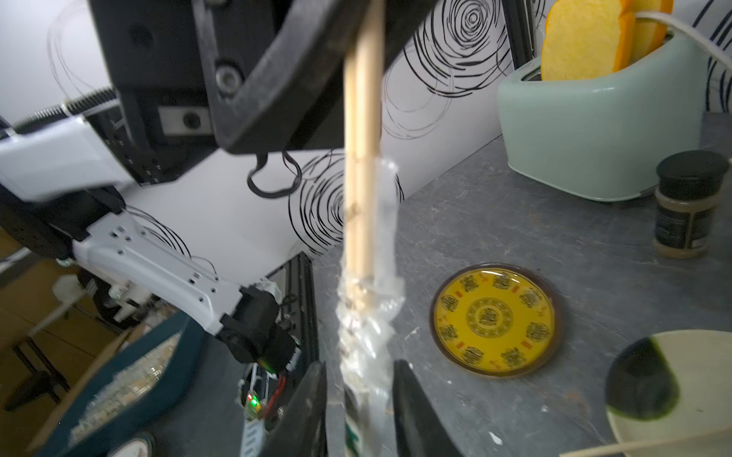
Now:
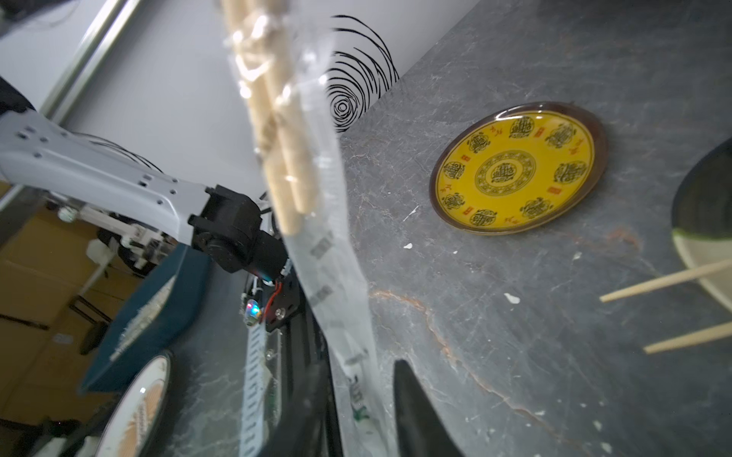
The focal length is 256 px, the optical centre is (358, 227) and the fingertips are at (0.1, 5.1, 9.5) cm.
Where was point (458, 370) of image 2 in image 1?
out of view
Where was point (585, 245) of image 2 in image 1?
[549, 400]
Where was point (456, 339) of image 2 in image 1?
out of view
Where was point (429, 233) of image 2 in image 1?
[428, 357]
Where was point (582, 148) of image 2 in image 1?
[546, 314]
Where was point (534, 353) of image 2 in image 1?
out of view
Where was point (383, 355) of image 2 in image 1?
out of view
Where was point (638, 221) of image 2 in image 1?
[586, 388]
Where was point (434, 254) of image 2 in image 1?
[431, 379]
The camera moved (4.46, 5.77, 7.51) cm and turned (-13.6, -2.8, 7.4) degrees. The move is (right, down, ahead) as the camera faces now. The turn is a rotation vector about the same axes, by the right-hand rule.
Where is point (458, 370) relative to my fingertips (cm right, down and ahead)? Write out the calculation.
Match in image 1: out of view, so can't triangulate
Depth by eye ~ 20.2 cm
Right of the camera ~ 7.9 cm
Down from the camera ~ 10.5 cm
From the fingertips = (right, down, depth) - fingertips = (7.9, 10.5, 20.2) - (0.1, 5.1, 9.5) = (7.8, 5.4, 10.7) cm
Would closing now pinch that exact spot? no
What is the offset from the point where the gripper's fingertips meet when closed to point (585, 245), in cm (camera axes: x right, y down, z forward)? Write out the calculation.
Match in image 1: (549, 400)
Lens distortion: small, but non-square pixels can throw off triangulation
Depth by eye ~ 19.2 cm
Right of the camera ~ 17.0 cm
Down from the camera ~ 1.2 cm
From the fingertips = (right, down, depth) - fingertips = (17.0, 1.2, 19.2) - (0.1, 5.1, 9.5) = (16.9, -3.9, 9.7) cm
Would closing now pinch that exact spot? no
